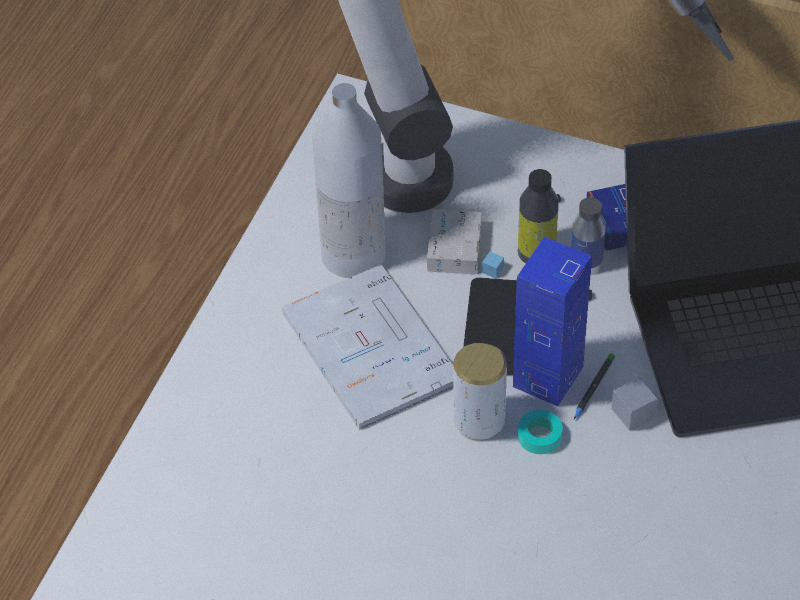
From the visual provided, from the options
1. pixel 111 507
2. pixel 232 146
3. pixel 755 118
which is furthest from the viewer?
pixel 232 146

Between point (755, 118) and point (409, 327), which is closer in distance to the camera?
point (409, 327)

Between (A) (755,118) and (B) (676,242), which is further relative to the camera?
(A) (755,118)

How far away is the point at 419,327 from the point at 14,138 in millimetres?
1790

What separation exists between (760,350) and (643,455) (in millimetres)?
224

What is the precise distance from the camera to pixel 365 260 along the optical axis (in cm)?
276.6

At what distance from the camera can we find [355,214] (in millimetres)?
2690

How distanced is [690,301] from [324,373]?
1.622 ft

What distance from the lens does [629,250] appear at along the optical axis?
271.6 centimetres

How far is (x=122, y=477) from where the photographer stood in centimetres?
259.2

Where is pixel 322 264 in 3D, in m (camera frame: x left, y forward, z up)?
(0.105, 2.806, 0.048)

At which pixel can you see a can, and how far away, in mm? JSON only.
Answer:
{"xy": [479, 390], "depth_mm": 2532}

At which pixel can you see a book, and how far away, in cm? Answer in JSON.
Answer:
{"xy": [370, 346], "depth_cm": 269.8}

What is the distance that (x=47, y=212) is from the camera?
4.133 metres

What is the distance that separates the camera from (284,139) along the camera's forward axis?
4.247m

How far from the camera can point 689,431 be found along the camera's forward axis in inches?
102.58

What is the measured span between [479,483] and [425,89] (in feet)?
1.761

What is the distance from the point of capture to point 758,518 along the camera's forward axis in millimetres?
2534

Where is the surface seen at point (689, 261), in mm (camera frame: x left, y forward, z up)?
(-383, 2738, 51)
